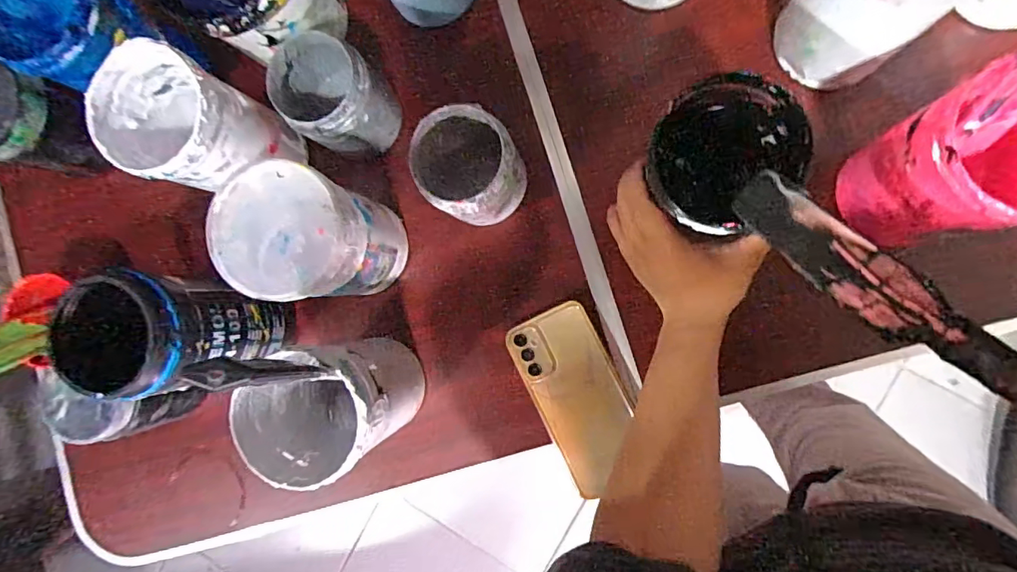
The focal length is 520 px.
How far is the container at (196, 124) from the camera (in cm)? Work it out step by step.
Opposite edges: (121, 43), (308, 162)
True span ≈ 18.8 cm
Span in the image = √((308 - 121)² + (162 - 43)²) = 222 px
Depth = focal length · true span / span in the image = 520 · 18.8 / 222 = 44.0 cm
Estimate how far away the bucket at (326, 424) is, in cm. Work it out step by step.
Opposite edges: (229, 401), (423, 401)
True span ≈ 16.1 cm
Span in the image = 423 - 229 = 194 px
Depth = focal length · true span / span in the image = 520 · 16.1 / 194 = 43.2 cm
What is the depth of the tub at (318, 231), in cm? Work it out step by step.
Opposite edges: (204, 230), (406, 231)
True span ≈ 16.8 cm
Span in the image = √((406 - 204)² + (231 - 230)²) = 202 px
Depth = focal length · true span / span in the image = 520 · 16.8 / 202 = 43.2 cm
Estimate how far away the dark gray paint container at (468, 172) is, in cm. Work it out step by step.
Opposite edges: (470, 103), (470, 225)
True span ≈ 10.3 cm
Span in the image = 225 - 103 = 122 px
Depth = focal length · true span / span in the image = 520 · 10.3 / 122 = 43.9 cm
